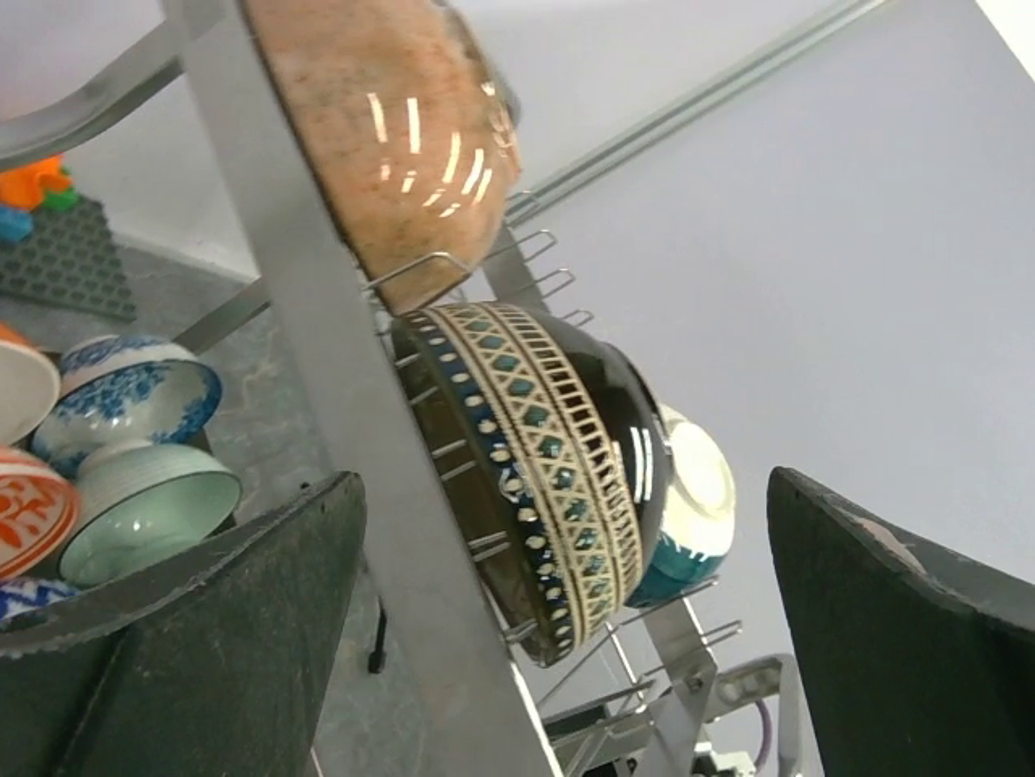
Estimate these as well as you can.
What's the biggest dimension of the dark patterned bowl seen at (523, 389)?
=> about 8.9 cm
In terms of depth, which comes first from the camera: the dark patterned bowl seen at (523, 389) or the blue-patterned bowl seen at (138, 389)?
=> the dark patterned bowl
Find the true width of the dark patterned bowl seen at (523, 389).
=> about 6.3 cm
